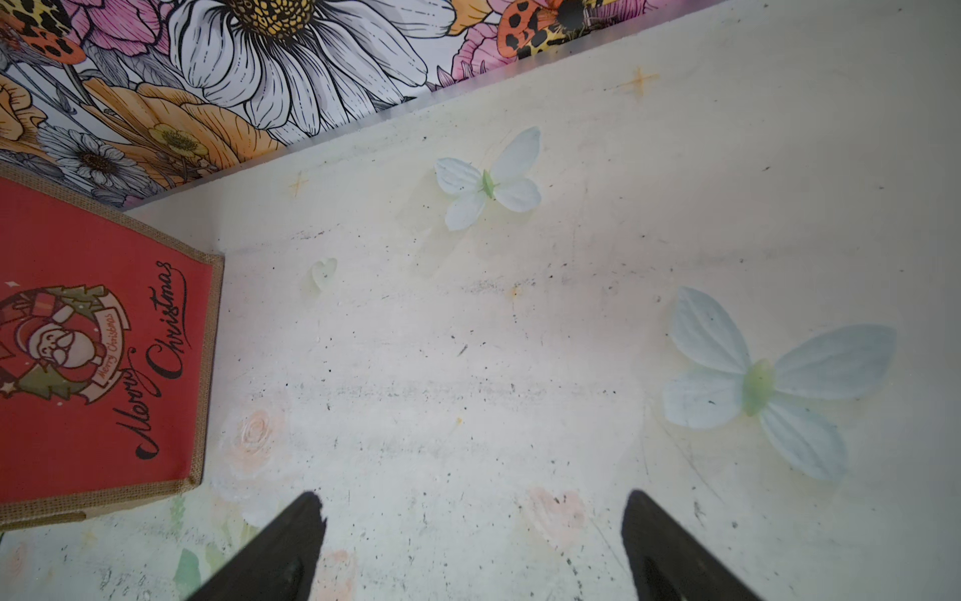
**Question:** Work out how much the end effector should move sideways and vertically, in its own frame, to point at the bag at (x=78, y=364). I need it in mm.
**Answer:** 330 to the left / 71 down

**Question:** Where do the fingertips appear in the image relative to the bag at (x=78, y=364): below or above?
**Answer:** below

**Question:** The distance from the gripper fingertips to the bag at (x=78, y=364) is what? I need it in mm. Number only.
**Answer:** 377

